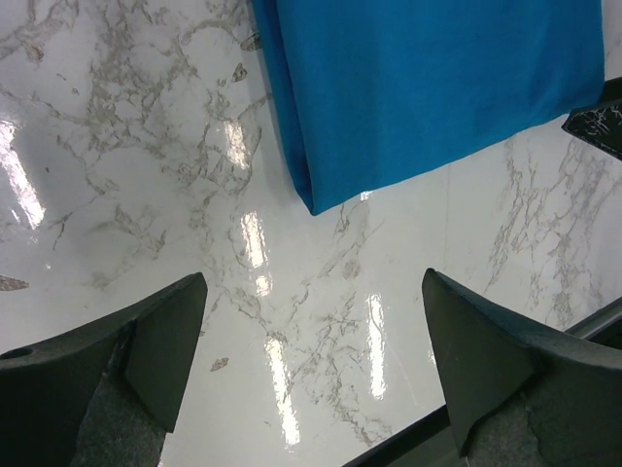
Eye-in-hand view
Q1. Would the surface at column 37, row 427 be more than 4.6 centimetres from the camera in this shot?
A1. yes

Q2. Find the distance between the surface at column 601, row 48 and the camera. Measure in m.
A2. Estimated at 0.24 metres.

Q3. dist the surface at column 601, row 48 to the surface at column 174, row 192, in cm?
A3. 27 centimetres or so.

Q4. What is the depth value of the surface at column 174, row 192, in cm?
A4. It's about 17 centimetres away.

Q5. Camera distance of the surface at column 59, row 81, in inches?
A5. I'd say 5 inches.

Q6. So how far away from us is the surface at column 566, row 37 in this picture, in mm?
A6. 227 millimetres from the camera.

